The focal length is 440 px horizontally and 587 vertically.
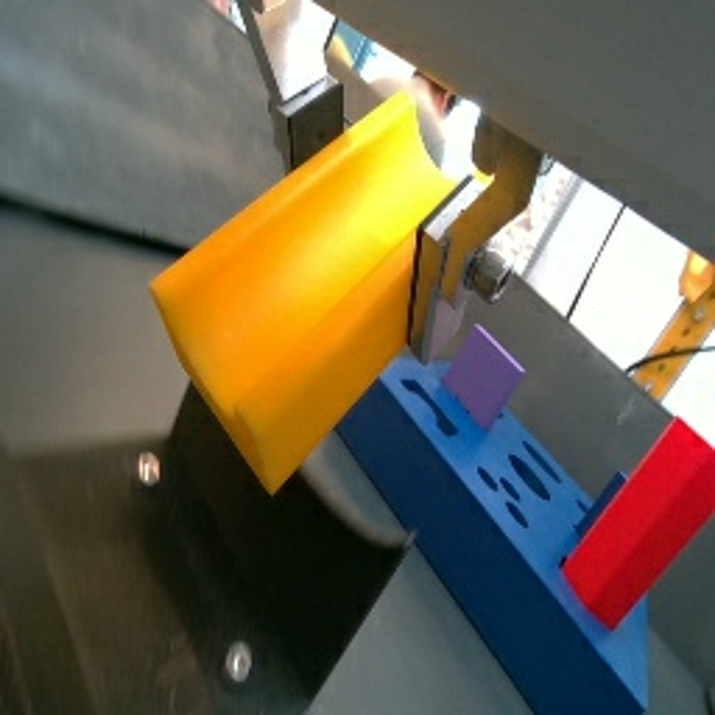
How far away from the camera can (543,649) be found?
255mm

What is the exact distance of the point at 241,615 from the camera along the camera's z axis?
0.178 metres

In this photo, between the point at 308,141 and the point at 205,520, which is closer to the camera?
the point at 308,141

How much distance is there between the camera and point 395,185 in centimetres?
14.1

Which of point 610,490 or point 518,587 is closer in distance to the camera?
point 518,587

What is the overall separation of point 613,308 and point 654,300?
12.6 cm

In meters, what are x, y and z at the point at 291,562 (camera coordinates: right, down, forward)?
(-0.023, 0.062, 0.176)

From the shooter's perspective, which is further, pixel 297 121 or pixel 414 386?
pixel 414 386

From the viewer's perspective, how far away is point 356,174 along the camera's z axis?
0.136 metres

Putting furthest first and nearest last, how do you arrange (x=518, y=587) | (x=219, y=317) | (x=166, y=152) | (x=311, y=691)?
1. (x=166, y=152)
2. (x=518, y=587)
3. (x=311, y=691)
4. (x=219, y=317)

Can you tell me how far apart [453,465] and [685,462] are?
12.9 cm

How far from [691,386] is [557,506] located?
4.434ft

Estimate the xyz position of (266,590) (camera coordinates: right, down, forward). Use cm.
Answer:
(-3.5, 7.4, 18.3)

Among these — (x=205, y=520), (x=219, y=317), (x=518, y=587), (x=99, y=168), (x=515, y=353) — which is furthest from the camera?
(x=515, y=353)

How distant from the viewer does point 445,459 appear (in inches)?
11.49

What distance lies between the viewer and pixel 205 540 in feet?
0.629

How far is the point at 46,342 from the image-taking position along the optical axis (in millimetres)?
224

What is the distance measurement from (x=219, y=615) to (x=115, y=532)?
0.156 feet

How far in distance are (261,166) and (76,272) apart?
0.240 metres

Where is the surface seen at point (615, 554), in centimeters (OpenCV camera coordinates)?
(16.0, 8.9, 26.0)

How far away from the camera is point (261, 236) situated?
12.1 centimetres

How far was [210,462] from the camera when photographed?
0.204m
